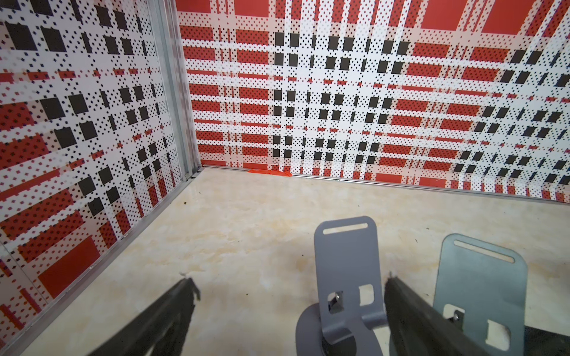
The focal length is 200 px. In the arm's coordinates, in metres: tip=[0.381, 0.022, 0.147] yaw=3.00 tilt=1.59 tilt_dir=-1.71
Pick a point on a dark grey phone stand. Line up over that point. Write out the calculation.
Dark grey phone stand: at (335, 324)
Going straight down, the gripper lands: below the image
Offset right in the image: about 0.041 m
Offset up in the image: about 0.031 m
Image right, in the arm's axes = (cos(yaw), sin(yaw)) = (cos(3.00), sin(3.00)) = (-0.990, 0.141)
Image up, in the arm's axes = (-sin(yaw), cos(yaw)) = (-0.141, -0.990)
Move = offset right * image right + offset up * image up = 0.041 * (-0.990, 0.141) + 0.031 * (-0.141, -0.990) = (-0.045, -0.025) m
Goal = tip + move = (0.381, 0.022) + (-0.045, -0.025) = (0.336, -0.003) m
Distance to move = sqrt((-0.045)^2 + (-0.025)^2) = 0.051 m
Lined up to begin with (within 0.02 m)? 0.051 >= 0.02, so no
